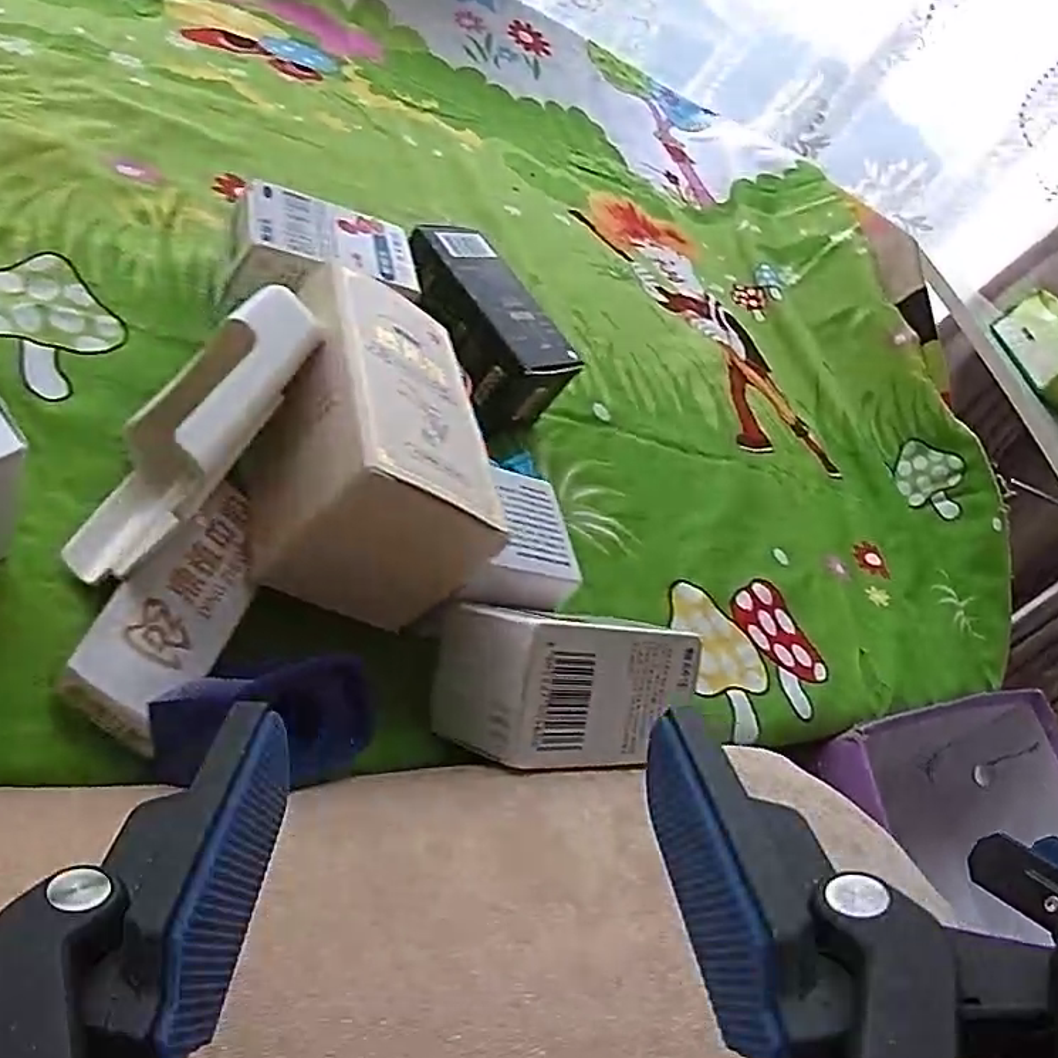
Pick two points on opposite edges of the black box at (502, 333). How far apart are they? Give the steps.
Actual size ~ 8.9 cm
Opposite edges: (451, 227), (541, 415)
Size in pixels = sqrt((541 - 451)**2 + (415 - 227)**2) = 208 px
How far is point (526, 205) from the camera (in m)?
0.534
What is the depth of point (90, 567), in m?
0.216
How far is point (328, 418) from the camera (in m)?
0.224
